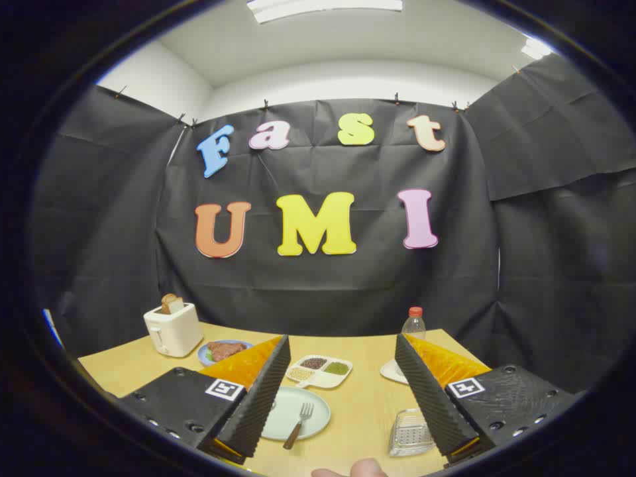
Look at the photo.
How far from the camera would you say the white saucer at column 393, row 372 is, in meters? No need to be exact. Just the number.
0.42

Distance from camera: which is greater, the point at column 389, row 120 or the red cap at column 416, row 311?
point at column 389, row 120

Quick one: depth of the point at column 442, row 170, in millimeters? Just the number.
839

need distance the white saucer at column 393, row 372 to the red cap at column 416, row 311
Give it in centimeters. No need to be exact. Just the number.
21

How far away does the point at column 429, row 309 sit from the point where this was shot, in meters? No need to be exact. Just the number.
0.82

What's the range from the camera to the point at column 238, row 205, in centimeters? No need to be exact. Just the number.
97

